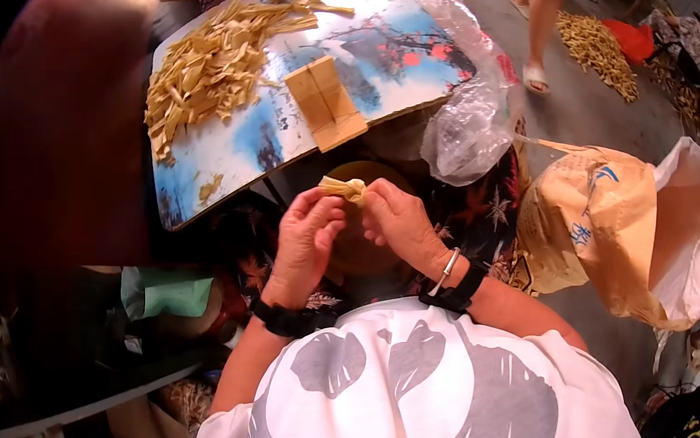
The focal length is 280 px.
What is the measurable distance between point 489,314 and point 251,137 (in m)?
0.419

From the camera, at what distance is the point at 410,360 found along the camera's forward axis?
0.212 metres

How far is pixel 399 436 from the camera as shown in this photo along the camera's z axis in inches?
5.49

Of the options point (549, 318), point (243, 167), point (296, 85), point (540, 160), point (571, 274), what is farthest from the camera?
point (540, 160)

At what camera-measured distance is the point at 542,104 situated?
848mm

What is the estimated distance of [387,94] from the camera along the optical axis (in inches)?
15.45

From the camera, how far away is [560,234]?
0.498 m

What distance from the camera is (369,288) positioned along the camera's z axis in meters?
0.804

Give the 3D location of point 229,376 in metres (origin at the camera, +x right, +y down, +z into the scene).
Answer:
(-0.158, 0.194, 0.290)

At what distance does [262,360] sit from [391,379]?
175 millimetres

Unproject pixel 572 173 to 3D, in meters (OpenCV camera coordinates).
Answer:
(0.520, -0.126, 0.499)

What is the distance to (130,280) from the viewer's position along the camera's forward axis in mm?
587

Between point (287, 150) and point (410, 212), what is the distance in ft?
0.658

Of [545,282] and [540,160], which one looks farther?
[540,160]

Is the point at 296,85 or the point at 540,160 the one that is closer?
the point at 296,85

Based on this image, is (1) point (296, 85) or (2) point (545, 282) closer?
(1) point (296, 85)

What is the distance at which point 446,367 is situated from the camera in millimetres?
199

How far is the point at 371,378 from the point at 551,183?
61.8cm

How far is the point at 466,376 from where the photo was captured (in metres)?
0.184

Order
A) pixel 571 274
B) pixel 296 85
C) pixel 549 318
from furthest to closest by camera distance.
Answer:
pixel 571 274 → pixel 296 85 → pixel 549 318

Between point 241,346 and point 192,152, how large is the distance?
33.0 cm

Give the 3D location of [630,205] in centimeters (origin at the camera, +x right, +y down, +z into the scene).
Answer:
(32.9, -3.0, 20.2)

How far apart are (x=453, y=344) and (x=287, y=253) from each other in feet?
0.697
